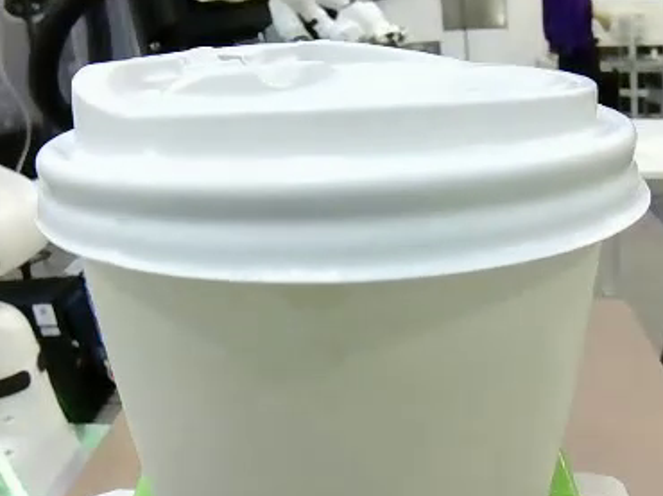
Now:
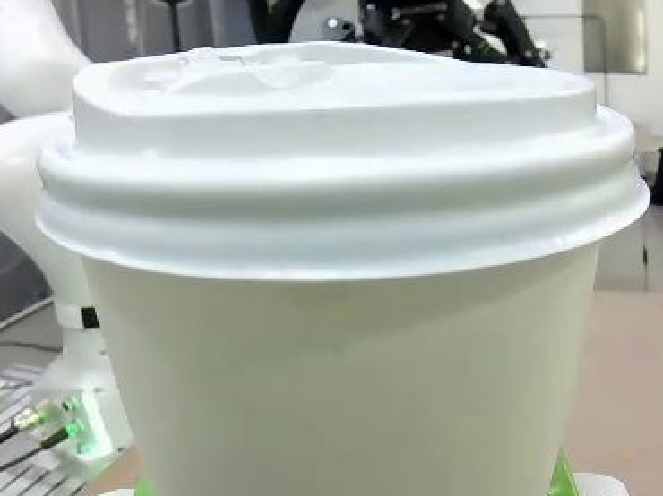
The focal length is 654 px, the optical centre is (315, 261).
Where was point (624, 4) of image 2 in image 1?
out of view
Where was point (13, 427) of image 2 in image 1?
out of view
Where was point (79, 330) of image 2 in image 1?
out of view
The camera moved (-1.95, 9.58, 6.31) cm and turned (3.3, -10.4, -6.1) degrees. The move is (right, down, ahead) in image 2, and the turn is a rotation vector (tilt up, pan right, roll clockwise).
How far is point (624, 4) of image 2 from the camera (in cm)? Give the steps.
In image 1: out of view, so can't triangulate
Estimated depth ≈ 519.0 cm
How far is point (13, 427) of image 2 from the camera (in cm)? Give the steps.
In image 1: out of view, so can't triangulate
Estimated depth ≈ 67.9 cm
